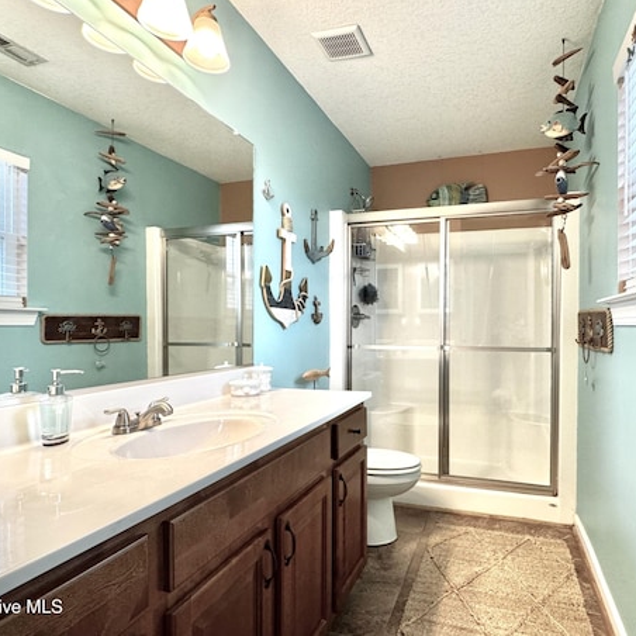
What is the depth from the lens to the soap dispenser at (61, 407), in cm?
102.1
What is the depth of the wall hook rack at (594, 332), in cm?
187.1
